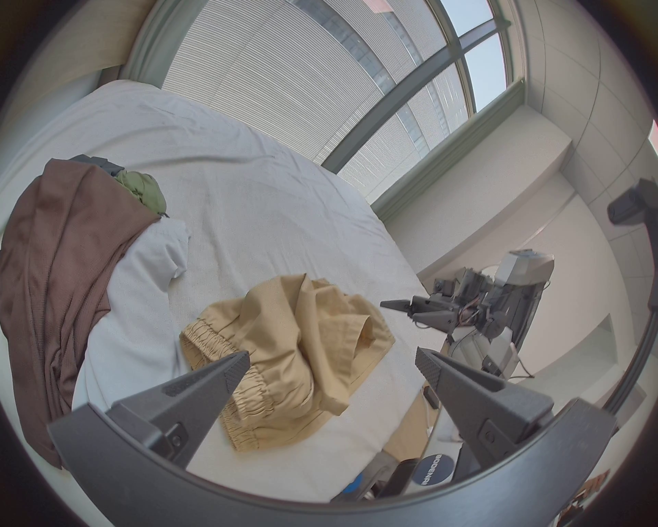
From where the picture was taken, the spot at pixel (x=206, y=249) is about 277 mm away.
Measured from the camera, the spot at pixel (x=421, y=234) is 1936 mm away.
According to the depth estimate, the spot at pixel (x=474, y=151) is 1518 mm from the camera.
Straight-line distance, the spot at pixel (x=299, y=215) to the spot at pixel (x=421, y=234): 1819 mm.
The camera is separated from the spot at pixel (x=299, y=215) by 568 mm.
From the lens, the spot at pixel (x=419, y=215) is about 1942 mm away.
